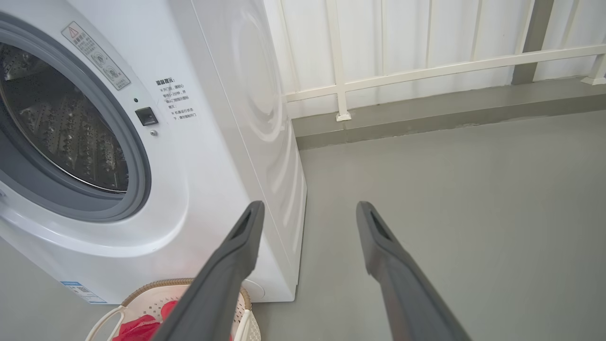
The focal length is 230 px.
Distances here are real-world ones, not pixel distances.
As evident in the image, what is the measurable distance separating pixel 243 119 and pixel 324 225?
475 mm

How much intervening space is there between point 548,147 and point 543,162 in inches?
4.75

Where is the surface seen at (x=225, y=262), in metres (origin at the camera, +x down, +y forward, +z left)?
(0.024, 0.077, 0.025)

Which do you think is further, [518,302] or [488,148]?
[488,148]

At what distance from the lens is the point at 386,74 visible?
3.798 feet

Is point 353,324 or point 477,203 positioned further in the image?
point 477,203

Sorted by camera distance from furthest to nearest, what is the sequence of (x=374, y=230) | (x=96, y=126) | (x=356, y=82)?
(x=356, y=82)
(x=96, y=126)
(x=374, y=230)

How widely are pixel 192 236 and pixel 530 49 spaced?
158.5 cm

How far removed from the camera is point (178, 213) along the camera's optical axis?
1.307 ft

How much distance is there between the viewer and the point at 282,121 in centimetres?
63.0

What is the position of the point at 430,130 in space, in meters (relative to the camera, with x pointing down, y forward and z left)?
(-0.287, 1.090, -0.608)

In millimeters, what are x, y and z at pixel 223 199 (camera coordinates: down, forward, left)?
(14, 357, 120)

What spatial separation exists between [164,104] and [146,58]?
0.05 m

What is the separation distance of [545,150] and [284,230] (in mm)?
1003

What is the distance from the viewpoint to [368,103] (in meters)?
1.30

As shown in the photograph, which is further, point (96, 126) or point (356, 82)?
point (356, 82)

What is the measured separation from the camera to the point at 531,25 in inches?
37.97

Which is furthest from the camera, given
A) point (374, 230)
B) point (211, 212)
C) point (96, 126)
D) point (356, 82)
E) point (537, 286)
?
point (356, 82)

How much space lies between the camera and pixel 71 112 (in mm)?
614

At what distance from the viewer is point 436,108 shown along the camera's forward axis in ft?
3.63

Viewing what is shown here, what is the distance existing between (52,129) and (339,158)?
95.4 cm

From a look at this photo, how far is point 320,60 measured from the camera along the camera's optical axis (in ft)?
3.72

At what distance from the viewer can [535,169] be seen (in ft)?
2.46
